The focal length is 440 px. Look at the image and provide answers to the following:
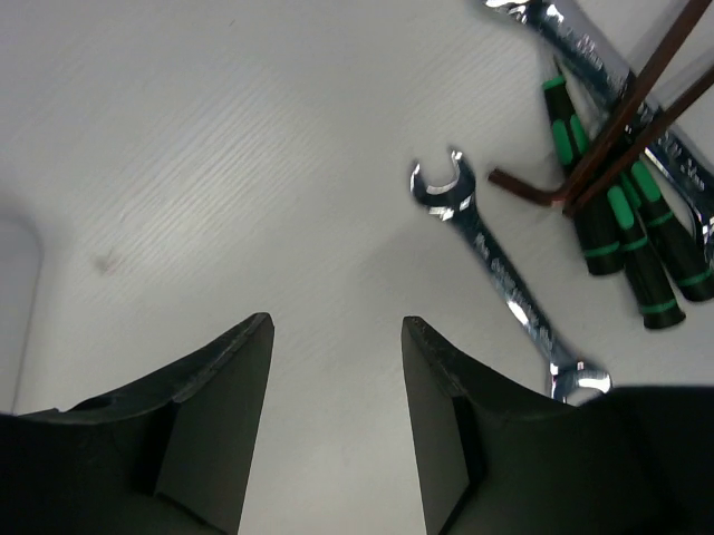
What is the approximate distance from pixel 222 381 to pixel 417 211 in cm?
14.9

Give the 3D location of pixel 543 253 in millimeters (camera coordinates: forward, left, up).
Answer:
(224, -99, 11)

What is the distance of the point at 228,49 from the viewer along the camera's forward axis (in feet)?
0.676

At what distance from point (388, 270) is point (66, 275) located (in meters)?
0.176

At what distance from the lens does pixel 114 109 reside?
0.703 feet

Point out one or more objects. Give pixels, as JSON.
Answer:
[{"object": "tray", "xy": [13, 290]}]

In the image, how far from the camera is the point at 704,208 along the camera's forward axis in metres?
0.211

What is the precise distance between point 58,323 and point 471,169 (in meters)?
0.240

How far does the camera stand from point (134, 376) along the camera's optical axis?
0.250 meters

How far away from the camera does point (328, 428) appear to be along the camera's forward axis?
25.3cm

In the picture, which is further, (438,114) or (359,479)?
(359,479)

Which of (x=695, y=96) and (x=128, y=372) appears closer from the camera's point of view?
(x=695, y=96)

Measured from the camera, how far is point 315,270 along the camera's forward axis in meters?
0.231

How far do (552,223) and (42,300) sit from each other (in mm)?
278

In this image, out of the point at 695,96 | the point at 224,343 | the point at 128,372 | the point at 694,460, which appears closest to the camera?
the point at 694,460

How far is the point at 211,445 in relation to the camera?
0.299 ft

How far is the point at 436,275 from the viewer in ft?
0.751

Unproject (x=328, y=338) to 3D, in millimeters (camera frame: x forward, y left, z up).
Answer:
(240, 13, -35)
